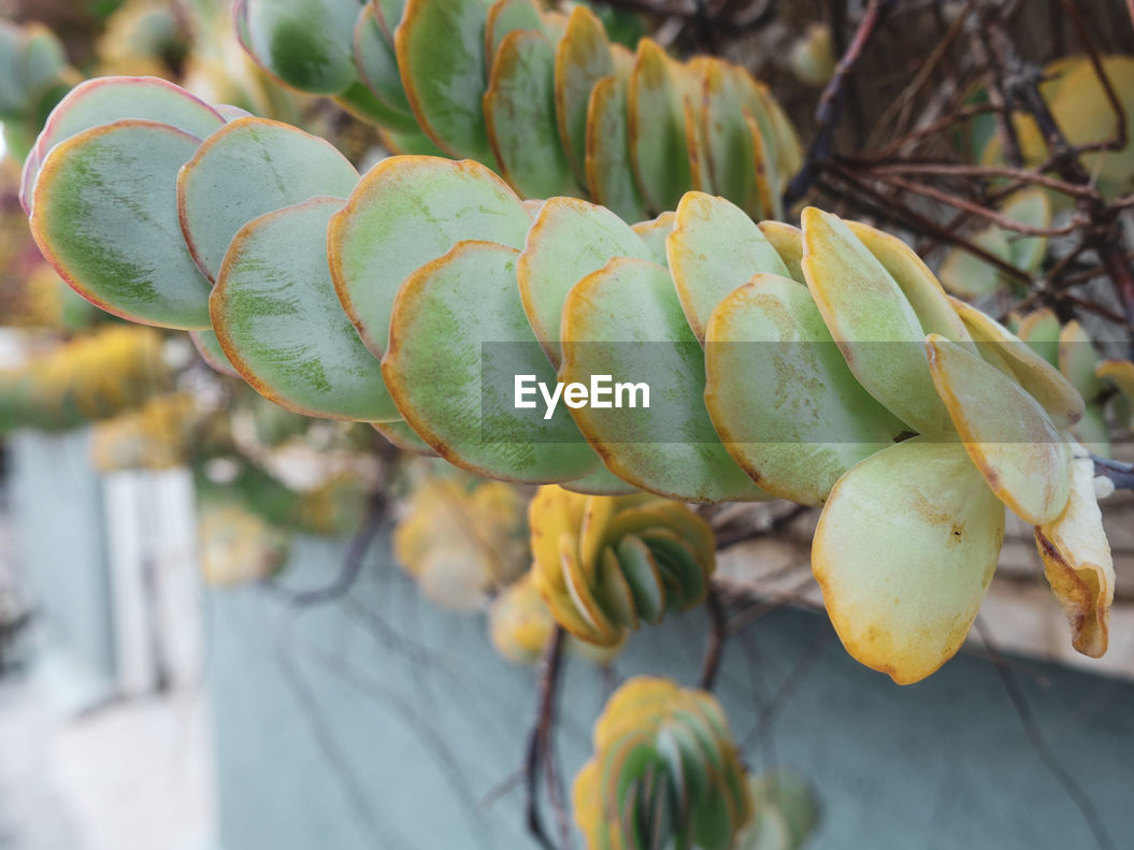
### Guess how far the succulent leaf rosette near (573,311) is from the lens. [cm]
19.5 cm

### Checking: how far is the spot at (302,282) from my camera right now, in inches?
8.5 in

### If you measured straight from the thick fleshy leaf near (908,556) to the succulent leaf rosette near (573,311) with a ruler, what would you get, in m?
0.090 m

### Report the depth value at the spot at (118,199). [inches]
8.7 in

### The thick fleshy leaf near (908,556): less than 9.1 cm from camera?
no

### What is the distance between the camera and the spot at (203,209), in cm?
22.0 cm

